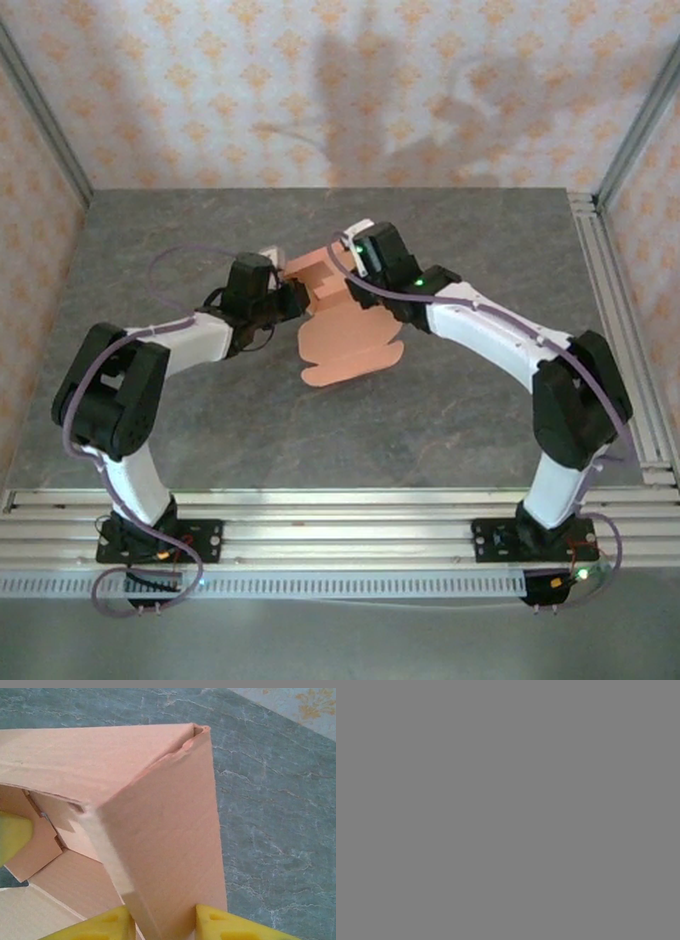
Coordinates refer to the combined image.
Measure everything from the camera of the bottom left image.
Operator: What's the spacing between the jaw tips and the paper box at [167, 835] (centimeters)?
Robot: 3.9 cm.
